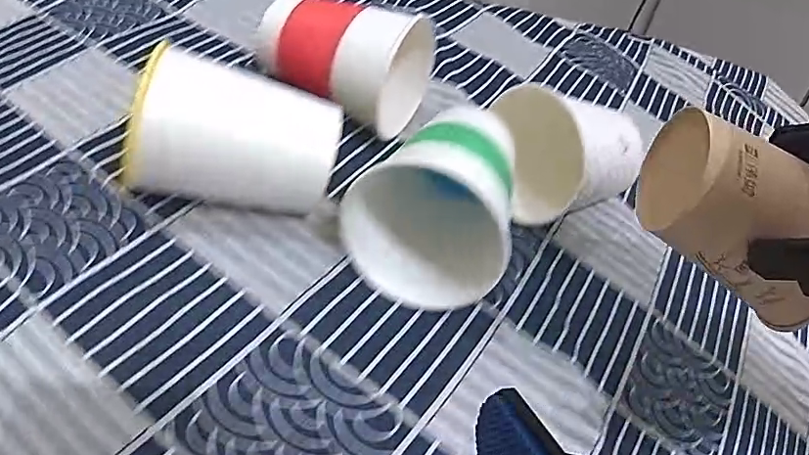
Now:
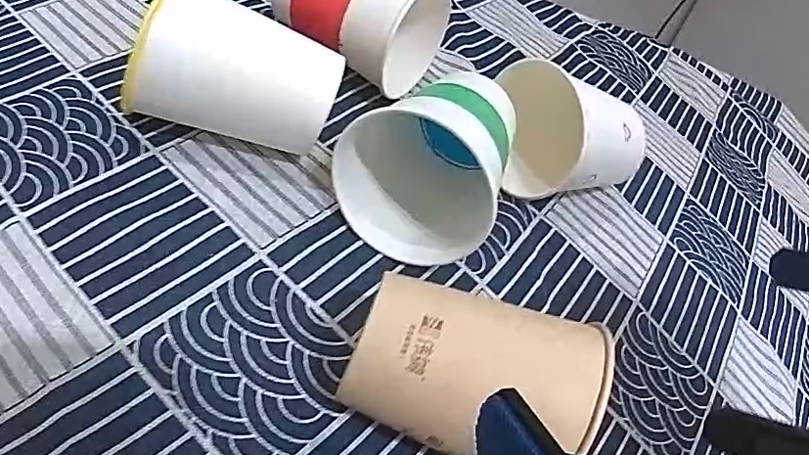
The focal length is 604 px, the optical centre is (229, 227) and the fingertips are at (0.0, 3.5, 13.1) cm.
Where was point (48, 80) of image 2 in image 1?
[44, 161]
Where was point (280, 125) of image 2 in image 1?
[284, 186]
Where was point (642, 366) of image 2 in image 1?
[663, 372]
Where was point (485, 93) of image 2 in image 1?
[482, 127]
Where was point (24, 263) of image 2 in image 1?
[47, 356]
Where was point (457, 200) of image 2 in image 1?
[468, 240]
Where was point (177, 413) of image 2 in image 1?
out of view
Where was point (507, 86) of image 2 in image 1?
[501, 114]
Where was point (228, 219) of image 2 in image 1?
[243, 287]
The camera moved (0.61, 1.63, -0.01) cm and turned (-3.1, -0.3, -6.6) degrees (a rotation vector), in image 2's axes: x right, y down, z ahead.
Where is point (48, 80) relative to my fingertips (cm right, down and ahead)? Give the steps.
In image 1: (44, 161)
Lens distortion: too large to triangulate
Depth ≈ 30.7 cm
Right of the camera ≈ -9.7 cm
Down from the camera ≈ -7.9 cm
From the fingertips = (right, down, depth) - fingertips = (-9.7, -7.9, 30.7) - (0.0, 3.5, 13.1) = (-9.7, -11.4, 17.6) cm
Between the fingers? no
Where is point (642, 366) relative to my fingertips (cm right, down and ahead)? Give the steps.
In image 1: (663, 372)
Lens distortion: too large to triangulate
Depth ≈ 24.8 cm
Right of the camera ≈ 21.0 cm
Down from the camera ≈ 7.1 cm
From the fingertips = (right, down, depth) - fingertips = (21.0, 7.1, 24.8) - (0.0, 3.5, 13.1) = (21.0, 3.6, 11.7) cm
Between the fingers? no
